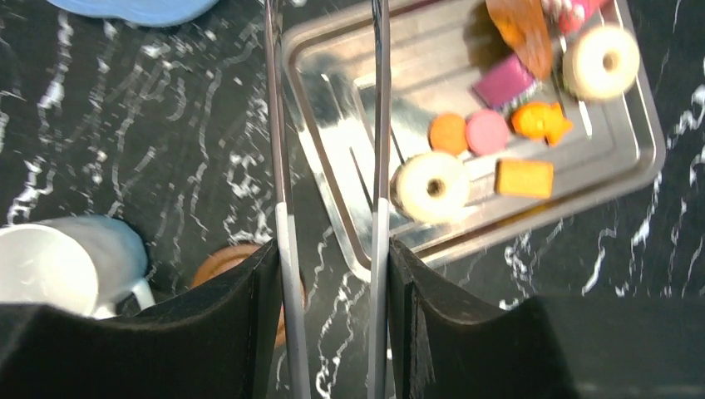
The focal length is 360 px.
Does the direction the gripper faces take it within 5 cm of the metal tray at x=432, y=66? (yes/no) No.
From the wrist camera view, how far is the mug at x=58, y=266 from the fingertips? 26.5 cm.
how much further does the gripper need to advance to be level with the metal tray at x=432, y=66 24.7 cm.
